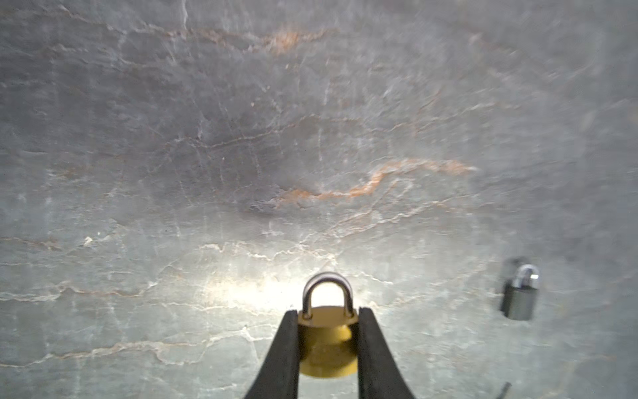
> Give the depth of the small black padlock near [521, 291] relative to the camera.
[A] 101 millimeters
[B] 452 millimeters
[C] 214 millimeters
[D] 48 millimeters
C
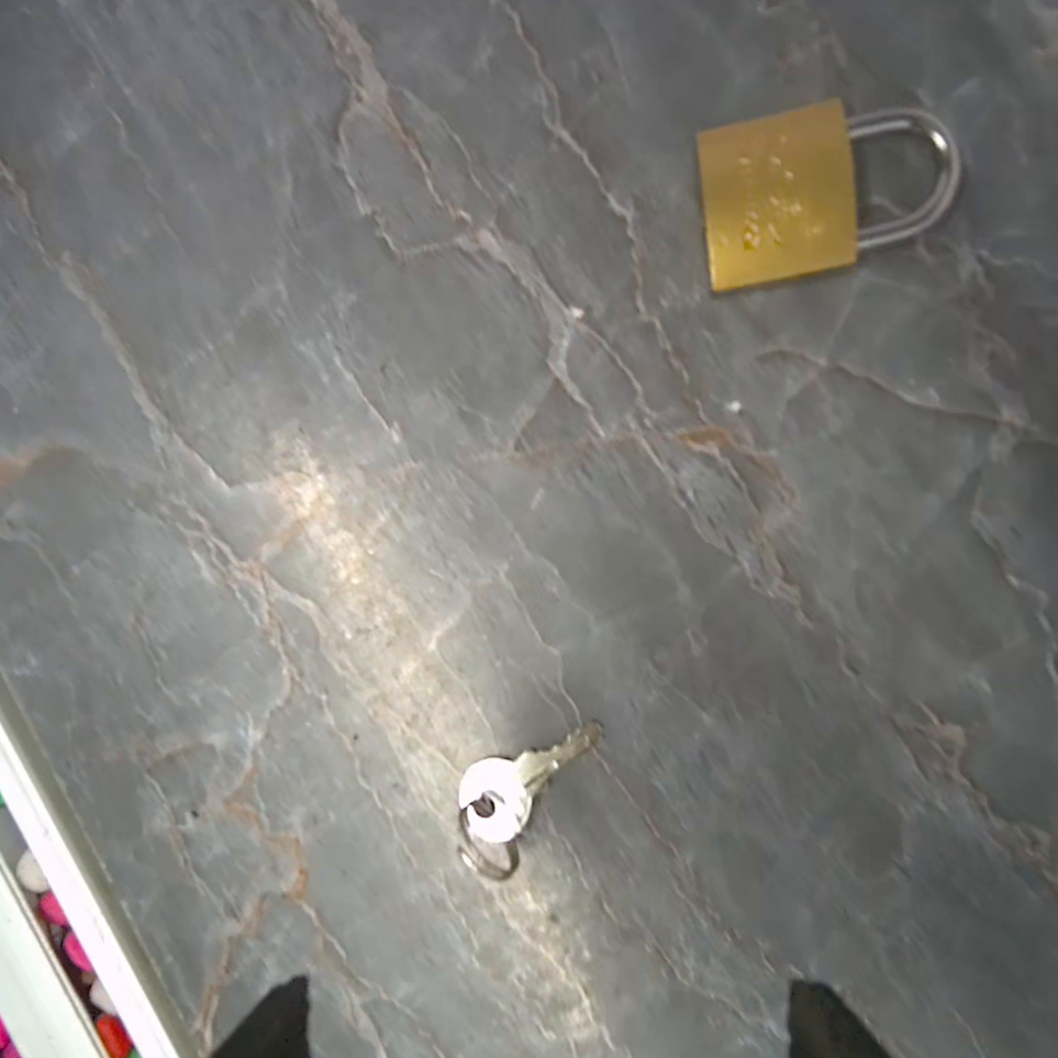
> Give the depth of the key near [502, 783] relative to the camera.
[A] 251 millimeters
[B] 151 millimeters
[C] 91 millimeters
B
